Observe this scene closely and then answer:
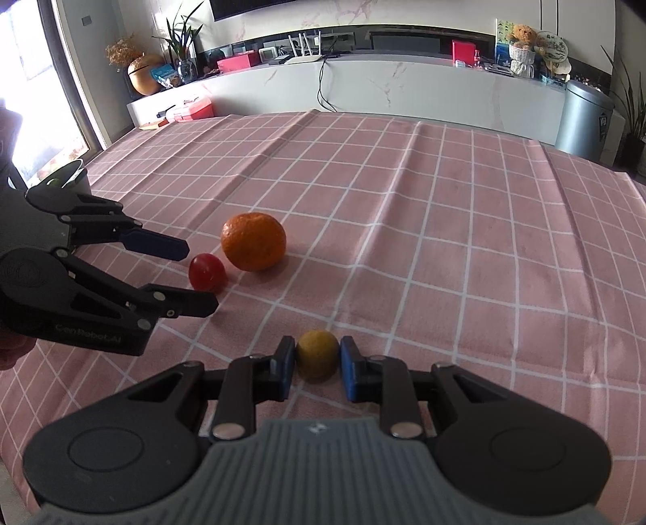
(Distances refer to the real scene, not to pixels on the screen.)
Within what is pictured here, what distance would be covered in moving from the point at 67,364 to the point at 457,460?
282 millimetres

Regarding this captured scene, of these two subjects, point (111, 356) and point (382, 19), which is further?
point (382, 19)

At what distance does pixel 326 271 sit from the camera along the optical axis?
211 mm

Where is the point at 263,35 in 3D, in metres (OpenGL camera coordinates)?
(-0.358, 1.500, -1.466)

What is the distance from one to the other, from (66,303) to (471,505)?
5.92 inches

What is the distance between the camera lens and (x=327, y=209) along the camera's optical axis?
260mm

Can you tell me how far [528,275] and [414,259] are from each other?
0.089 metres

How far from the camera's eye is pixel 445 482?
3.7 centimetres

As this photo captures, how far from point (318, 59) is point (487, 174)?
149.2 centimetres

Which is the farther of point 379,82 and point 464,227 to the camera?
point 379,82

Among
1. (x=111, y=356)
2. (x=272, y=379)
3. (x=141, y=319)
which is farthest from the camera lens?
(x=111, y=356)

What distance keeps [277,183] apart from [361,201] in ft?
0.308

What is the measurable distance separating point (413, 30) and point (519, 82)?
0.645m

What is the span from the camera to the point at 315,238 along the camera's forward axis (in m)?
0.237

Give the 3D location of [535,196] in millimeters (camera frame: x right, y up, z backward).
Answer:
(217, 77, -241)

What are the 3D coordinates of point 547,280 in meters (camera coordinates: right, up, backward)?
(0.166, -0.006, -0.175)

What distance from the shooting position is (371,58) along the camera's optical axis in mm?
1252

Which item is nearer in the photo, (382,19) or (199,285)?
(199,285)

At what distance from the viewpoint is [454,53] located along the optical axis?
1116 mm

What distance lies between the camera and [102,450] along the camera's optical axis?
0.040 meters

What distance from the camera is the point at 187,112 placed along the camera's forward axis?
1581 millimetres

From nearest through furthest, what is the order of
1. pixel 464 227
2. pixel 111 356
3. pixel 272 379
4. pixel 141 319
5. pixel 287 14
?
pixel 272 379 → pixel 141 319 → pixel 111 356 → pixel 464 227 → pixel 287 14

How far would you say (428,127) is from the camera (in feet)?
1.169
